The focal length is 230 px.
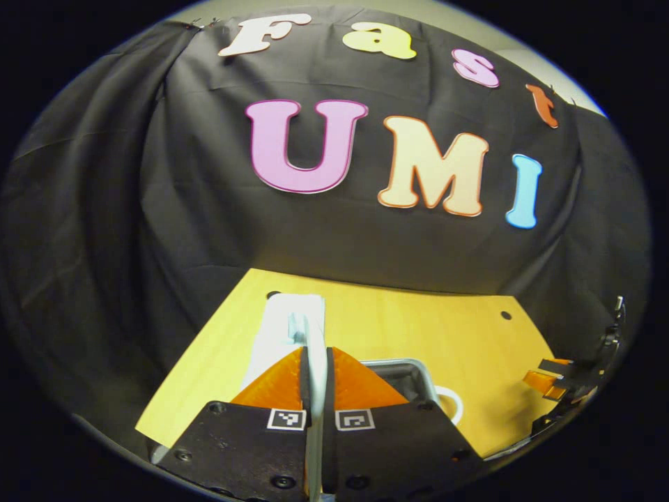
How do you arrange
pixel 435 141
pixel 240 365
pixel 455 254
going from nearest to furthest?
pixel 240 365 → pixel 435 141 → pixel 455 254

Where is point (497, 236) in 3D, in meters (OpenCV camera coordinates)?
(0.597, -0.061, 0.652)

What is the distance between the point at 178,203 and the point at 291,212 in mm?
437

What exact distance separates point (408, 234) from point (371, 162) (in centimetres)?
27.5

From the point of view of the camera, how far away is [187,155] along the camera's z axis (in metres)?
0.559

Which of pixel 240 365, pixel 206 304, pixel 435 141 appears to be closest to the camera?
pixel 240 365

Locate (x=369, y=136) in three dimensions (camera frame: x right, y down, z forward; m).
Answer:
(0.103, -0.361, 0.541)

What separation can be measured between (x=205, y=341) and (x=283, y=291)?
30.9 centimetres

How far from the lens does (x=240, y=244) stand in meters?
0.729

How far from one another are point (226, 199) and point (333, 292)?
1.619 ft

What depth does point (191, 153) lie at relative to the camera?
55.8cm

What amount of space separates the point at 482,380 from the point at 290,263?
29.36 inches

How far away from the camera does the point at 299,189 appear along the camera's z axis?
62.0 cm

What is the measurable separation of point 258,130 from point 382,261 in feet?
1.995

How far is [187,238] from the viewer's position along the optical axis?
71.6 cm

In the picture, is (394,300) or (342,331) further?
(394,300)

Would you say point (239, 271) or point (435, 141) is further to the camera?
point (239, 271)

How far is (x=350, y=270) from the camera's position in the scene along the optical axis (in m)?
0.754

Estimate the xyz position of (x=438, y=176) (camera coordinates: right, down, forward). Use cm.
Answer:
(31.4, -25.3, 58.1)

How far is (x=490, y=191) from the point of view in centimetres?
58.6

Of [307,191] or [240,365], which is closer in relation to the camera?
[240,365]

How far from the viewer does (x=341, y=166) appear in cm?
58.1

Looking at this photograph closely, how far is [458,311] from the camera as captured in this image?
2.226 ft
